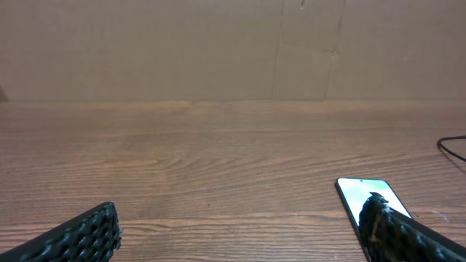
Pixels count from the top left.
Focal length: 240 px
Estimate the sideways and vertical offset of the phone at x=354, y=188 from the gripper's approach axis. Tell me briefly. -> Move the gripper 171 millimeters right and 146 millimeters down.
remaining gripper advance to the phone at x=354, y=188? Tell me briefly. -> Still 192 millimeters.
